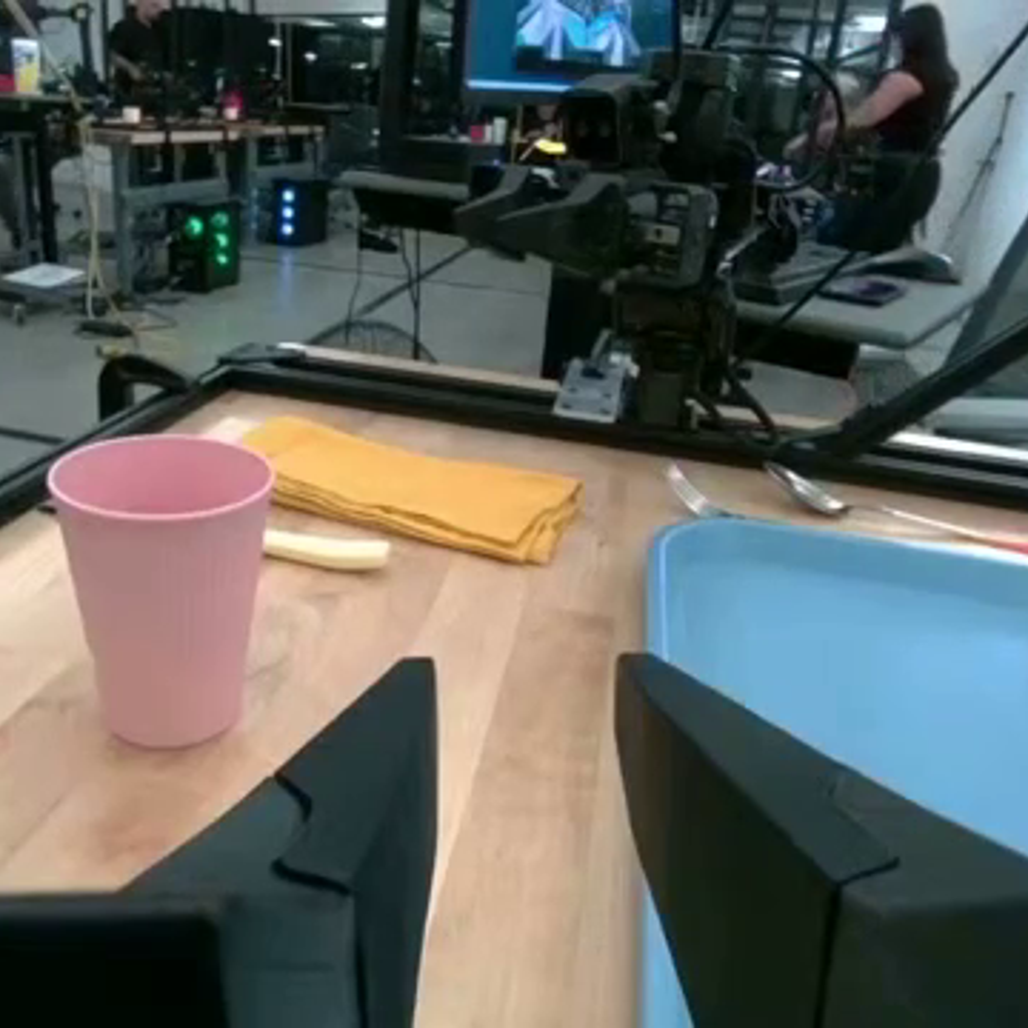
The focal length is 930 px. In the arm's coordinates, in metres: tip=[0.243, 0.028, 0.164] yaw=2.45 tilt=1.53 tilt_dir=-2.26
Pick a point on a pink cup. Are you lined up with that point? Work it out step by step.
Pink cup: at (187, 626)
Spot straight below the gripper: below the image
Gap right in the image ≈ -0.092 m
Gap up in the image ≈ 0.210 m
Image right, in the arm's axes = (cos(yaw), sin(yaw)) = (cos(2.45), sin(2.45)) = (-0.770, 0.638)
Image up, in the arm's axes = (-sin(yaw), cos(yaw)) = (-0.638, -0.770)
Move = gap right · image right + gap up · image up = -0.092 · (-0.770, 0.638) + 0.210 · (-0.638, -0.770) = (-0.063, -0.220) m
New position = tip + move = (0.243, 0.028) + (-0.063, -0.220) = (0.180, -0.192) m
Distance to move = √((-0.063)² + (-0.220)²) = 0.229 m
Lined up (within 0.02 m)? 0.229 ≥ 0.02, so no
